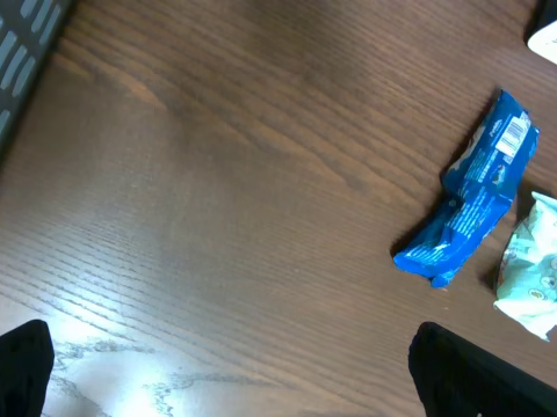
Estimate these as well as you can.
For alignment with the blue packet, what lateral step should the arm take?
Answer: 20.4 cm right, approximately.
What's the distance to the blue packet from the camera position?
Answer: Its depth is about 29.8 cm.
